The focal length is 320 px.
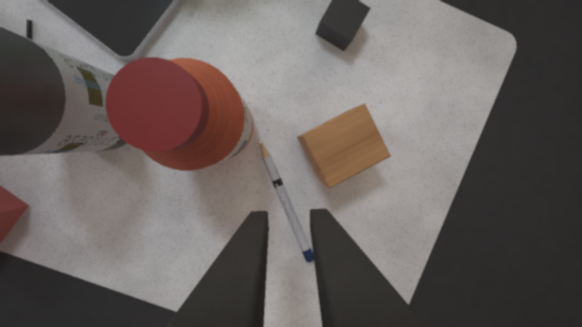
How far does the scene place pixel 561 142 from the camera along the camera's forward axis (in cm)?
24.4

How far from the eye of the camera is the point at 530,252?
249 mm

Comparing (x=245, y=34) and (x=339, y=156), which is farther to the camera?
(x=245, y=34)

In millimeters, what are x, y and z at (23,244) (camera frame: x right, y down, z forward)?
(-186, 57, 226)

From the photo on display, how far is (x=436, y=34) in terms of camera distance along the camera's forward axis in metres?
0.233

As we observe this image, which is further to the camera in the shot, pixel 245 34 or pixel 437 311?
pixel 437 311

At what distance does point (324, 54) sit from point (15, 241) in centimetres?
25.1

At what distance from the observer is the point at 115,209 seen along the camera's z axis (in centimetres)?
22.8

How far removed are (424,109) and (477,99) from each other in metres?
0.041

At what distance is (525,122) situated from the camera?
0.793 ft

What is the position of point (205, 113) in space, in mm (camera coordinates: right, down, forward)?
(-29, -17, 110)

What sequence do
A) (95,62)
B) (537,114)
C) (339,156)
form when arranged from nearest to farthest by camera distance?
1. (339,156)
2. (95,62)
3. (537,114)

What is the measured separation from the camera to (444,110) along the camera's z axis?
0.237m

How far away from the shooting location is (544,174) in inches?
9.66

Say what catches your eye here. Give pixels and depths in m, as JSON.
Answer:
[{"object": "pencil", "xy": [286, 203], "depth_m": 0.228}, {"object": "block", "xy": [344, 146], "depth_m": 0.191}, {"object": "bottle", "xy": [178, 112], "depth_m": 0.104}]

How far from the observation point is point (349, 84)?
23.2 centimetres

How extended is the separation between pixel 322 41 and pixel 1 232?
9.90 inches

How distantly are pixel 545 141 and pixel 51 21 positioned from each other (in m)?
0.361
